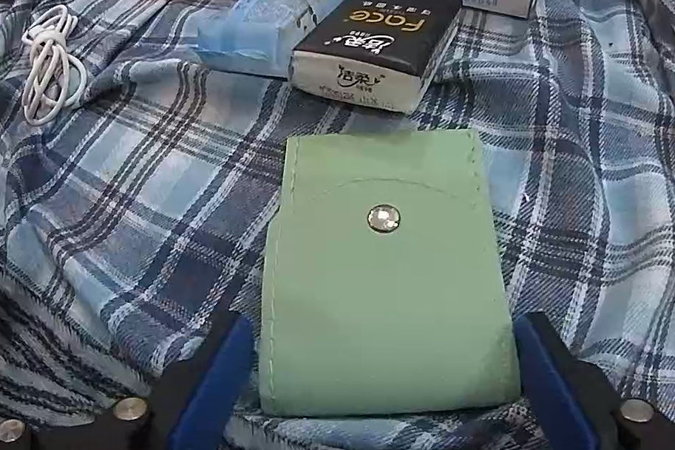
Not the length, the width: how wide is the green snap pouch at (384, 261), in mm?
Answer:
My estimate is 70 millimeters.
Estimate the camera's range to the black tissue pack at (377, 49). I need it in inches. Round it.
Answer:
Close to 6 inches.
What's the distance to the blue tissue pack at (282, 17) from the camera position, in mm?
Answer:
It's roughly 153 millimeters from the lens.
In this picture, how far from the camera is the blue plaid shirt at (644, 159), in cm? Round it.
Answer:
15 centimeters or so.
